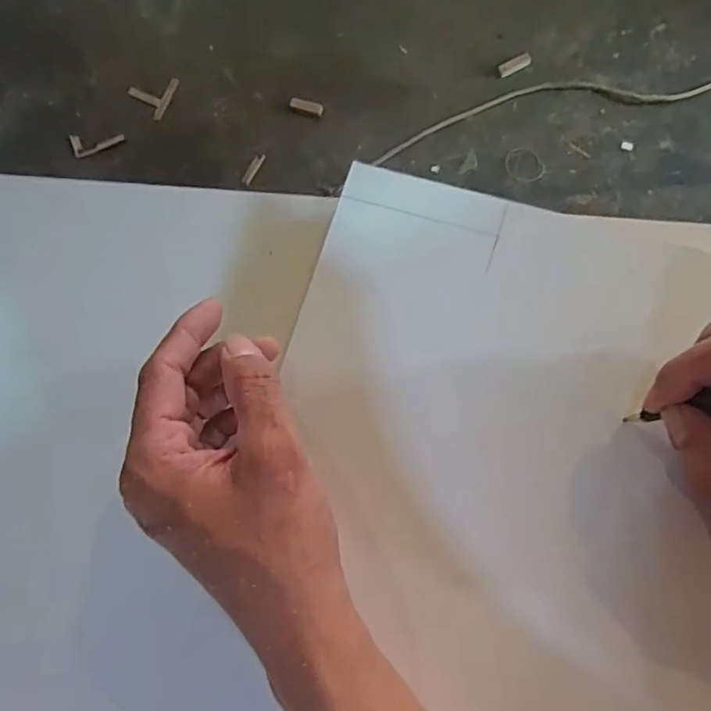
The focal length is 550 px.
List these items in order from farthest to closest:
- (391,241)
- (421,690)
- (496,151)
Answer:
(496,151)
(391,241)
(421,690)

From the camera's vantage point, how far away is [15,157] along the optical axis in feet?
3.954

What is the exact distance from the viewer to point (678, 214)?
44.70 inches

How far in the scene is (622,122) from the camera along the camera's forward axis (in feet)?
3.771

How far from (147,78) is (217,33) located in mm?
189

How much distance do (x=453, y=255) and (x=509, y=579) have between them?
0.156m

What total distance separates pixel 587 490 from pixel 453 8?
1309 millimetres

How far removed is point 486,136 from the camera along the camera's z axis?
1.169m

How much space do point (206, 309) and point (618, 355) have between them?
192 mm

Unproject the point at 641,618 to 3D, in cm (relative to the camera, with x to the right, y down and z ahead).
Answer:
(12.5, 11.5, 24.0)

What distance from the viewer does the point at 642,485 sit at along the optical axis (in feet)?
0.821

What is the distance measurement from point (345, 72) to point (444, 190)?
1.093 meters

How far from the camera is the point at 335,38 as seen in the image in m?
1.247

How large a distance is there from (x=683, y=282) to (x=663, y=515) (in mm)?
107

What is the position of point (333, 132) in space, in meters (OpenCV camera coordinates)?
(-0.048, -0.485, 1.198)

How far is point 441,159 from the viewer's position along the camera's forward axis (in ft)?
3.855

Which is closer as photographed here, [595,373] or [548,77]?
[595,373]

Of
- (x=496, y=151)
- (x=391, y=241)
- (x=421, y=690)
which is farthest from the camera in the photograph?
(x=496, y=151)

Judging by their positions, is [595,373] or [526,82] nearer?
[595,373]

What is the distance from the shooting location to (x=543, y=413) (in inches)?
10.37

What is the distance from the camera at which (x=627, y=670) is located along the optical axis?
23.5 centimetres

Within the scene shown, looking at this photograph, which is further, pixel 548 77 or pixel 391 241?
pixel 548 77

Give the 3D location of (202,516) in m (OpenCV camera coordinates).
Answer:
(-0.056, 0.059, 0.200)
